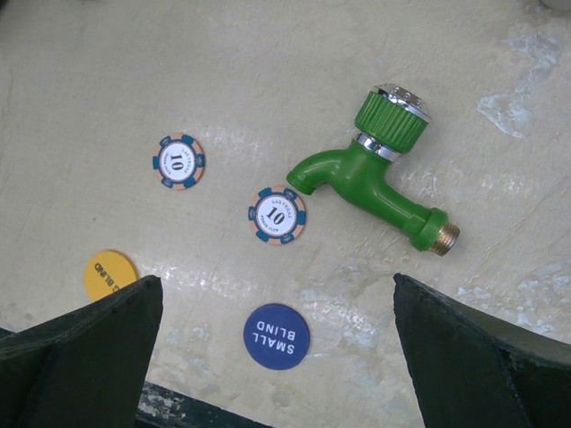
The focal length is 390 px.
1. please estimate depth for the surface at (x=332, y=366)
I'd estimate 26.7 centimeters.
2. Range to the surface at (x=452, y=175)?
24.1 centimeters from the camera.
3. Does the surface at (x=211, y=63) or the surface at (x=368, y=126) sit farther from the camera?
That's the surface at (x=211, y=63).
